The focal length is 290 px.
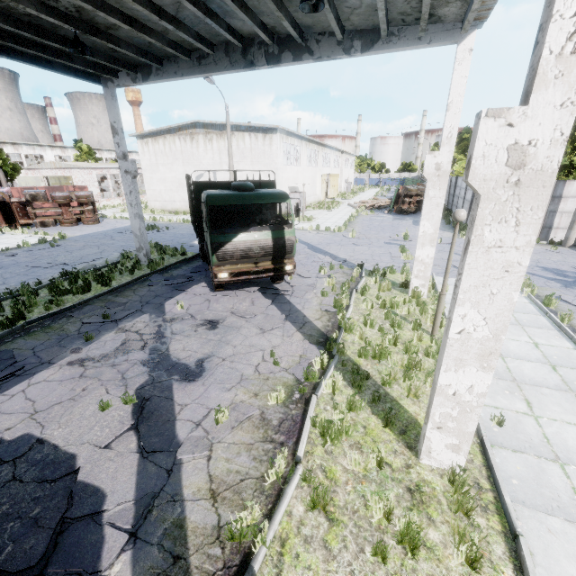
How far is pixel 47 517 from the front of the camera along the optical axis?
152 inches

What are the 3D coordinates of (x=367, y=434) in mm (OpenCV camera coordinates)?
(1410, 2589, 5098)

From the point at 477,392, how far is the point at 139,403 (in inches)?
229

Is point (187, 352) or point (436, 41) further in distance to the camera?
point (436, 41)

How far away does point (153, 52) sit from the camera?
33.6 feet

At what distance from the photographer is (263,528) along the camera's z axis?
135 inches

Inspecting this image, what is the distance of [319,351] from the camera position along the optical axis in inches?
289

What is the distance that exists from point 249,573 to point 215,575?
0.44 m

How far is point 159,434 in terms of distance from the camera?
507 centimetres

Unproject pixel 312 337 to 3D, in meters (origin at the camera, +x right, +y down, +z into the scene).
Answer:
(0.69, 1.40, 8.06)

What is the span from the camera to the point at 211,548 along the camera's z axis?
11.7 ft

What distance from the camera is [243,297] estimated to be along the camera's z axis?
1049cm

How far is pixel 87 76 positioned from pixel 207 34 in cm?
575

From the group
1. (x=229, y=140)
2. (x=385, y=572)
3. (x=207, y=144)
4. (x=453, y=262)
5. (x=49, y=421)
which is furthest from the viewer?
(x=207, y=144)

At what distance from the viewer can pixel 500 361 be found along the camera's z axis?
7023 millimetres

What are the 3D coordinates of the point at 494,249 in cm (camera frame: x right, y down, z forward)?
(231, -43, 323)

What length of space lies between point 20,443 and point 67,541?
7.74 feet

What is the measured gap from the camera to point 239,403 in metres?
5.71

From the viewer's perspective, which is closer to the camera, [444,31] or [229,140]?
[444,31]

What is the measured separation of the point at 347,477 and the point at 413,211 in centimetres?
3159

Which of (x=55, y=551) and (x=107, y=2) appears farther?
(x=107, y=2)

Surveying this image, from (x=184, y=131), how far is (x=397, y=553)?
33.9m

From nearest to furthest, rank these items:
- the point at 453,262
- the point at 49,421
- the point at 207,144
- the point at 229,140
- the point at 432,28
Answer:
the point at 49,421 → the point at 432,28 → the point at 453,262 → the point at 229,140 → the point at 207,144
